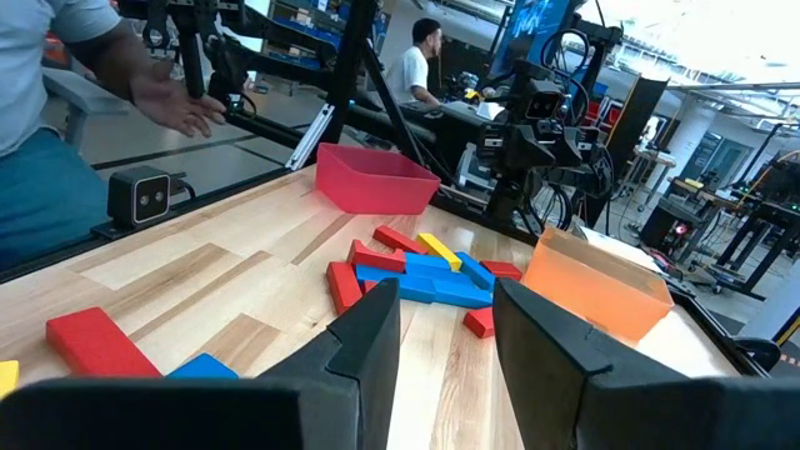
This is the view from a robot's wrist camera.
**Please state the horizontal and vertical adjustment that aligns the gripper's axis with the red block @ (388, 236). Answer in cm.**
Aligning the claw with the red block @ (388, 236) in the end effector's frame takes 3.8 centimetres to the left and 14.5 centimetres down.

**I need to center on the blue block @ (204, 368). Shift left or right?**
From what I can see, left.

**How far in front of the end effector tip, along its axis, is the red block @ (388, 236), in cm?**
That'd be 40.4 centimetres.

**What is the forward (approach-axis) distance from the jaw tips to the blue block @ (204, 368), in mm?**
Roughly 104 millimetres ahead of the tips.

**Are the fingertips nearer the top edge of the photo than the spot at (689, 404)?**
Yes.

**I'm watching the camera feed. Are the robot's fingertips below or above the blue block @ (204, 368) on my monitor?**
In the image, the robot's fingertips are above the blue block @ (204, 368).

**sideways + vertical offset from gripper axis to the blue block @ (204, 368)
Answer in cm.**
You'd move 13.6 centimetres to the left and 11.1 centimetres down.

